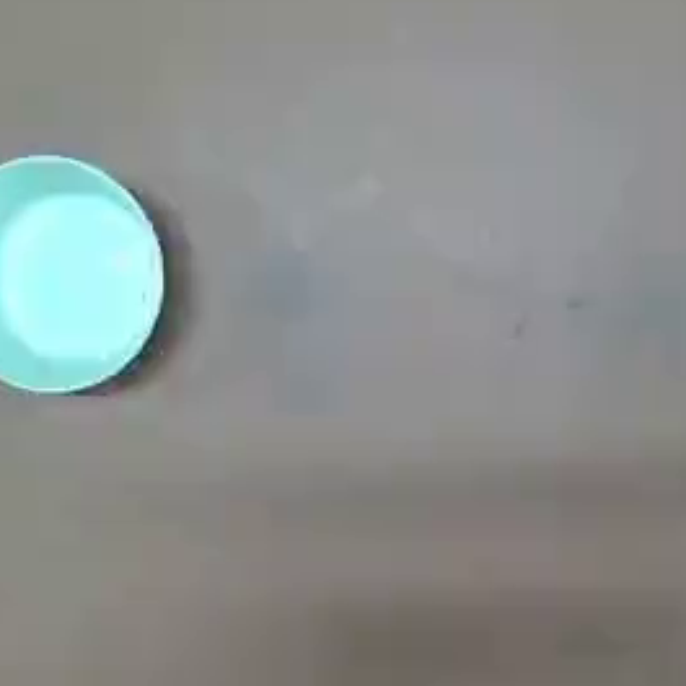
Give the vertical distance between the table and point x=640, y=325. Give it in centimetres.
0.0
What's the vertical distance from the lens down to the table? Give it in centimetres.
55.5
